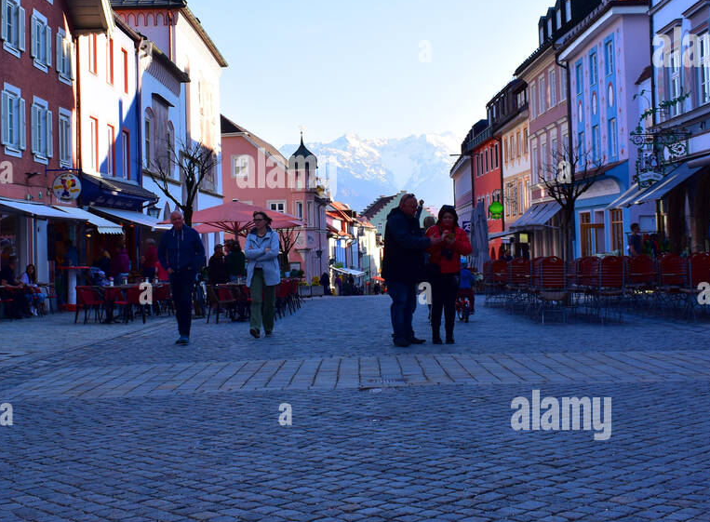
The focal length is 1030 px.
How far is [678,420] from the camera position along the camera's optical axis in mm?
7201

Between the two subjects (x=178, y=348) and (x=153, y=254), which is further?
(x=153, y=254)

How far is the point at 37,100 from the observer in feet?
87.3

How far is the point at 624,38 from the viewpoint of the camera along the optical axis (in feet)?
131

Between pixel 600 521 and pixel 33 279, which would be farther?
pixel 33 279

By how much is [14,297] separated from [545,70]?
37899 mm

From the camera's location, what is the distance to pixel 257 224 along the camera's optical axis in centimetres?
1554

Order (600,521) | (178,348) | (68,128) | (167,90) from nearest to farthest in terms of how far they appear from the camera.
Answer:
(600,521) < (178,348) < (68,128) < (167,90)

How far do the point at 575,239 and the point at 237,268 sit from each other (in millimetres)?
28239

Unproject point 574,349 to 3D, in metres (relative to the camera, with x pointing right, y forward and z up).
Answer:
(2.59, 12.50, -1.04)

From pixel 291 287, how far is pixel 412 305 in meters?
10.8

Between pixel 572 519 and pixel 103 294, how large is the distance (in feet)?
53.8

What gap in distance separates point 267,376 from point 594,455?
192 inches

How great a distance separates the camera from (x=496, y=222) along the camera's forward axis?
64456mm

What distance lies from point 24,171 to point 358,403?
19.3m

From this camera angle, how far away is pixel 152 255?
3072cm

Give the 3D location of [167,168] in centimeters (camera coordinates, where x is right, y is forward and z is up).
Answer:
(-779, 4261, 383)

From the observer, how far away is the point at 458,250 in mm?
13783

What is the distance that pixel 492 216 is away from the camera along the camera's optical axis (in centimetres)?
5925

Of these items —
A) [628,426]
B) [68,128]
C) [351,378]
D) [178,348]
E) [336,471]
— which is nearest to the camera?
[336,471]

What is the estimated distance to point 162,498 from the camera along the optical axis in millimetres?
5116

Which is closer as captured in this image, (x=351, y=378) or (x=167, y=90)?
(x=351, y=378)

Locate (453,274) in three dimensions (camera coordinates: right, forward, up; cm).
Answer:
(130, 1384, -17)
